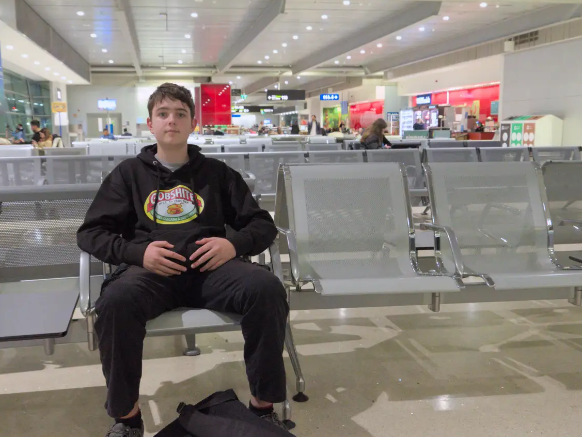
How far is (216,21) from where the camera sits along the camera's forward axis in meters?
15.5

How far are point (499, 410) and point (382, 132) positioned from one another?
627 cm

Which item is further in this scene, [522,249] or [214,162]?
[522,249]

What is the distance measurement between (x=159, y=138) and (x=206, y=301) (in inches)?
28.0

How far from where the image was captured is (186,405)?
1973 millimetres

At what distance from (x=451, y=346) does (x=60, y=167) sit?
13.6ft

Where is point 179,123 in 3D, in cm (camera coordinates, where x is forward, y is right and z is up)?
(230, -47, 40)

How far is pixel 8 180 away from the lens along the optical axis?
5535 mm

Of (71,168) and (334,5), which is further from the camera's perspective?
(334,5)

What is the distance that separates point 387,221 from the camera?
2.90 meters

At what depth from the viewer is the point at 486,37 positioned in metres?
17.8

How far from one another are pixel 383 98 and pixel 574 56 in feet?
44.2

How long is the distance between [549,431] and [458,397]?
39cm

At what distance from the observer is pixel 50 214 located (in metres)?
2.59

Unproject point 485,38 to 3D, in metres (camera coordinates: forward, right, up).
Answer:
(17.89, 6.05, 5.63)

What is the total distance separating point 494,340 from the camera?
3.21 m

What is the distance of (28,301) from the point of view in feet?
7.14

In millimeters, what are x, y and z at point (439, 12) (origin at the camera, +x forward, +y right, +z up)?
(14747, 3838, 5332)

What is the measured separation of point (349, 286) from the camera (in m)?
2.43

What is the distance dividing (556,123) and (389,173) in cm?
1537

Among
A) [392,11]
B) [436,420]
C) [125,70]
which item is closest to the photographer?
[436,420]

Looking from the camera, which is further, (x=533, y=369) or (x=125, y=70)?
(x=125, y=70)

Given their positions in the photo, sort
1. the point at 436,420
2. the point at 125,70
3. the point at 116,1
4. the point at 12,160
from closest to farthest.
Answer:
the point at 436,420 → the point at 12,160 → the point at 116,1 → the point at 125,70
